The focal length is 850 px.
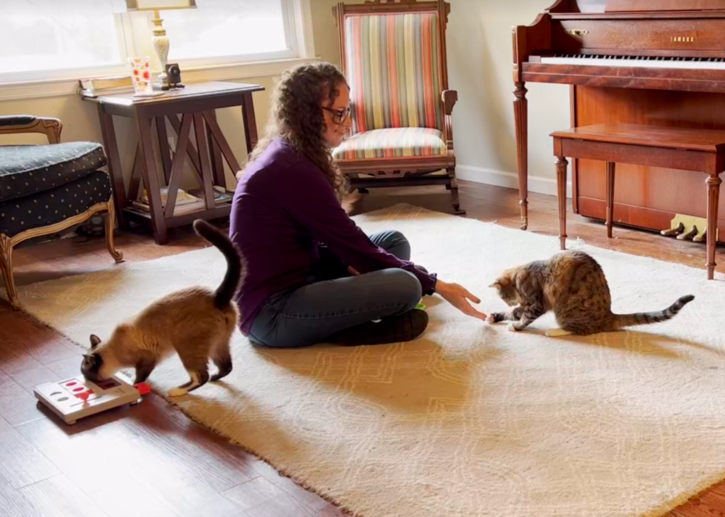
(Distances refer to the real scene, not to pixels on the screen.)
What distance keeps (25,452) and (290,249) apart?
93cm

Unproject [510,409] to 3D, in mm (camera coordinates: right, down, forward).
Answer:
(381, 390, 2176)

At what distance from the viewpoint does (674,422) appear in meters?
2.05

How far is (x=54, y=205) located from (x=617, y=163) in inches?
94.0

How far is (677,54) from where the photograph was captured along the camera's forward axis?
126 inches

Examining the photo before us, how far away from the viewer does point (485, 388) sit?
2.31 m

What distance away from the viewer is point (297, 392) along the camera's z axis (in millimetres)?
2379

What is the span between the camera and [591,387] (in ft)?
7.43

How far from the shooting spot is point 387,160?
169 inches

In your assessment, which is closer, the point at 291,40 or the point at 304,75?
the point at 304,75

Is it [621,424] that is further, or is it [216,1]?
[216,1]

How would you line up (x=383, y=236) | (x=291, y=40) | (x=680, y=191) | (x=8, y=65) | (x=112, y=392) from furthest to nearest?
1. (x=291, y=40)
2. (x=8, y=65)
3. (x=680, y=191)
4. (x=383, y=236)
5. (x=112, y=392)

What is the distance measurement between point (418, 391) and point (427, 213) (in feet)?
6.89

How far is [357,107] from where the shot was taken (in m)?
4.72

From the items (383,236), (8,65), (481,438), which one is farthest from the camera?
(8,65)

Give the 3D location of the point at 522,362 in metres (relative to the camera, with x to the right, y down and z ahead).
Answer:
(0.46, 0.30, 2.46)

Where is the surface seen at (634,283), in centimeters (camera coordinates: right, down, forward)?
(99, 9, 307)

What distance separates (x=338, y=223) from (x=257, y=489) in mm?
871

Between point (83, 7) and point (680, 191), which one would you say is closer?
point (680, 191)

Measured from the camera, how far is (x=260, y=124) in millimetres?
5031

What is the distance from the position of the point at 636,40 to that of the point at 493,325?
54.9 inches

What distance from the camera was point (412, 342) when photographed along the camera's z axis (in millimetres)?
2670

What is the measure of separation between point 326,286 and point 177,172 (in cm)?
195
